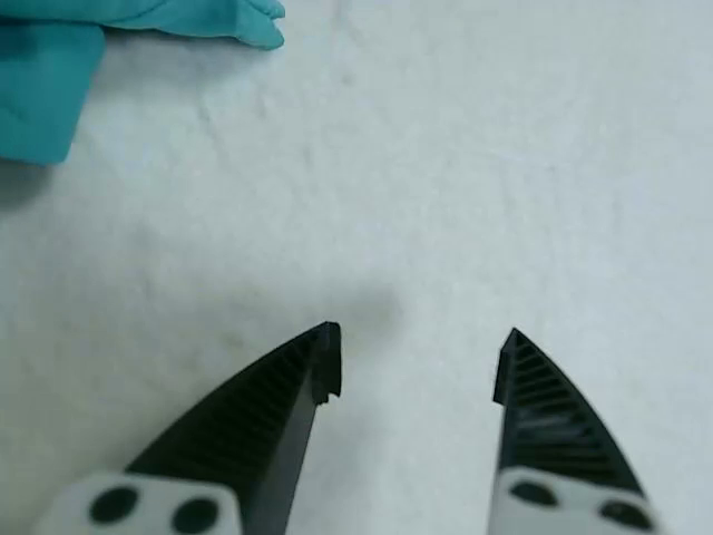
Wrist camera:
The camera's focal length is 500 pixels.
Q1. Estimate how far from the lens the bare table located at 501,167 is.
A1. 17.5 centimeters.

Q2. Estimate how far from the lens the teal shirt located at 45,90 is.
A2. 13.3 centimeters.

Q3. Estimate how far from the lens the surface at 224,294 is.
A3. 14.7 centimeters.

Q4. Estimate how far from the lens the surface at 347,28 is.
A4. 17.5 centimeters.

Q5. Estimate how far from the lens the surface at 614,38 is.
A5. 19.9 centimeters.

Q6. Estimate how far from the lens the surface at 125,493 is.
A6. 7.5 centimeters.

